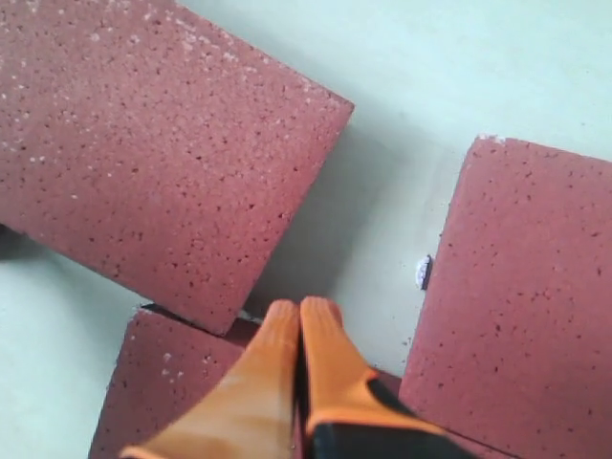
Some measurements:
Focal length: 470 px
Q1. Give the lateral move that would center the gripper on the tilted brick at (163, 154). Answer in millimeters. Use a full sentence.
A1. To be in line with the tilted brick at (163, 154), the fingertips should slide 56 mm to the left.

Q2. What side-to-side motion aligns the claw with the flat brick at (521, 288)? Answer in millimeters. Use a full sentence.
A2. With respect to the gripper tips, the lateral displacement of the flat brick at (521, 288) is 86 mm to the right.

Q3. Report the depth value at the tilted brick at (163, 154). Answer in millimeters. Use a full sentence.
A3. As far as I can tell, the tilted brick at (163, 154) is 194 mm from the camera.

Q4. How far forward until the jaws are level with the flat brick at (521, 288)? Answer in millimeters. Use a full sentence.
A4. The approach depth from the fingertips to the flat brick at (521, 288) is about 61 mm.

Q5. In the wrist image, what vertical offset does the tilted brick at (163, 154) have from the end effector's pointing axis? Answer in millimeters. Use a full sentence.
A5. For the arm to point straight at the tilted brick at (163, 154), its up/down shift in the gripper's own frame is 25 mm up.

